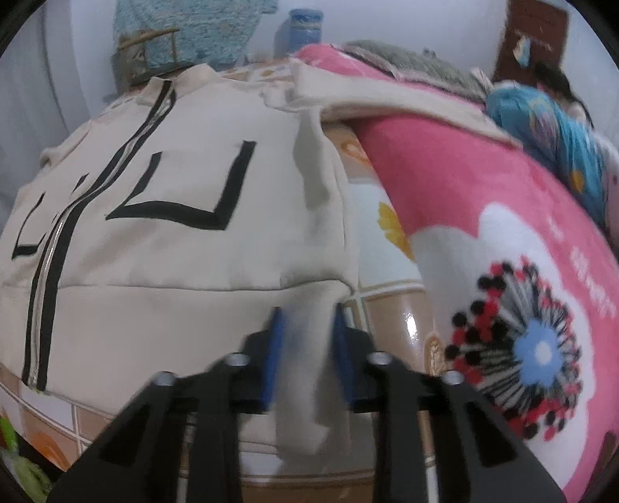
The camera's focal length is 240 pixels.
Distance (the surface at (x=316, y=419), the surface at (x=483, y=234)) - 15.7 centimeters
estimated depth of the surface at (x=366, y=201) - 17.3 centimeters
distance camera to the surface at (x=409, y=102) - 25.6 centimeters
measured distance the surface at (x=366, y=201) to the surface at (x=434, y=256) - 6.3 centimeters
line length the surface at (x=134, y=225) to the surface at (x=409, y=102) - 33.6 centimeters
nearer the camera, the surface at (x=316, y=419) or the surface at (x=134, y=225) - the surface at (x=316, y=419)
extra camera distance the surface at (x=483, y=234) compared to the surface at (x=454, y=411) - 9.2 centimeters
the surface at (x=434, y=256) camera range - 15.3 centimeters
